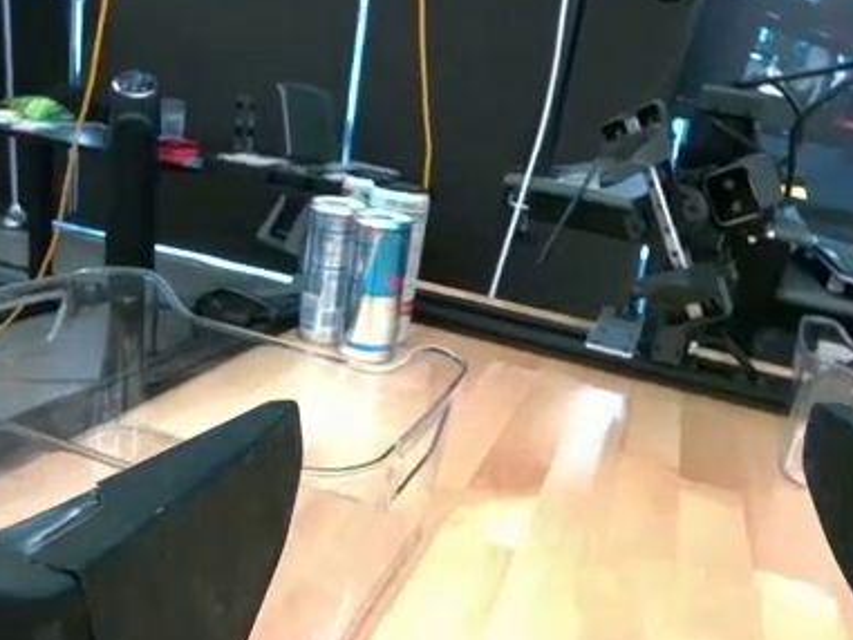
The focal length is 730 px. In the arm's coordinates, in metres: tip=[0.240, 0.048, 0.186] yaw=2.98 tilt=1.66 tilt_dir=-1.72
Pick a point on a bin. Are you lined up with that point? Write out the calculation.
Bin: pixel (66, 372)
Going straight down, the gripper lands: below the picture
Error right in the picture ~ -0.233 m
Error up in the picture ~ 0.308 m
Picture right, in the arm's axes = (cos(yaw), sin(yaw)) = (cos(2.98), sin(2.98)) = (-0.987, 0.161)
Picture up, in the arm's axes = (-sin(yaw), cos(yaw)) = (-0.161, -0.987)
Move = error right * picture right + error up * picture up = -0.233 * (-0.987, 0.161) + 0.308 * (-0.161, -0.987) = (0.180, -0.342) m
New position = tip + move = (0.240, 0.048) + (0.180, -0.342) = (0.420, -0.294) m
Distance to move = sqrt(0.180**2 + (-0.342)**2) = 0.386 m
Lined up (within 0.02 m)? 0.386 >= 0.02, so no
